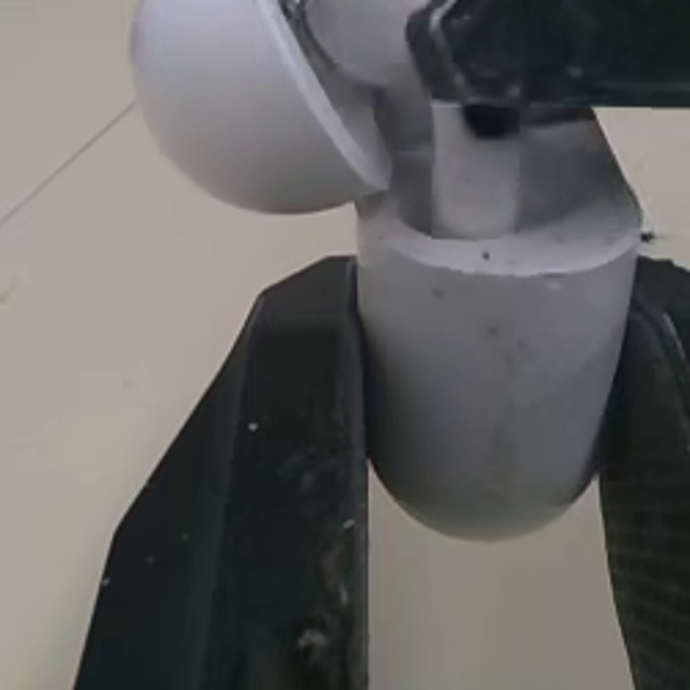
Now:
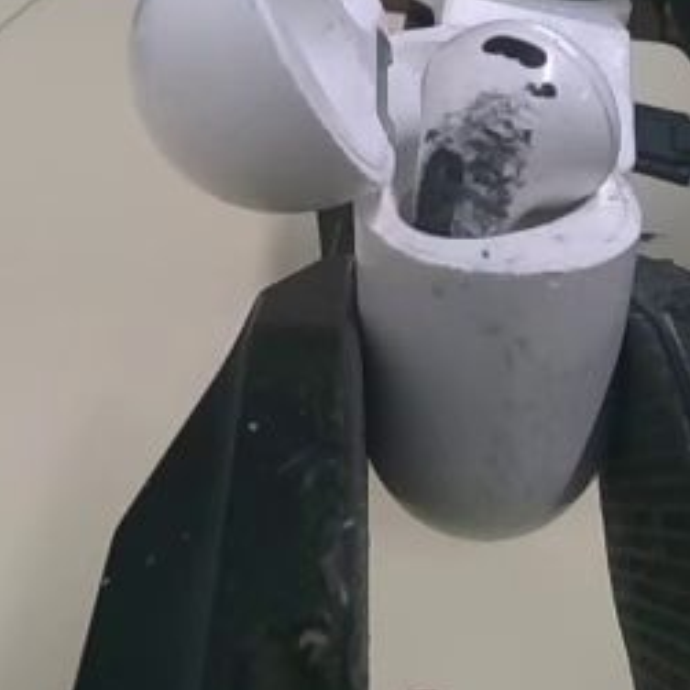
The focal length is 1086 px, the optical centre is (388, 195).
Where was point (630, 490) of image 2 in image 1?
on the gripper
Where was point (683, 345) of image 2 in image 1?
on the gripper
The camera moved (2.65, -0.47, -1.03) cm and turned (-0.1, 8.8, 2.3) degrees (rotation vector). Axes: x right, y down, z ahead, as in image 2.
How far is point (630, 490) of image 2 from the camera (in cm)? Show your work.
Match in image 1: it moves with the camera, so can't triangulate
Depth: about 7.5 cm
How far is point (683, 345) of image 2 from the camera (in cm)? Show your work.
Match in image 1: it moves with the camera, so can't triangulate
Depth: about 7.3 cm
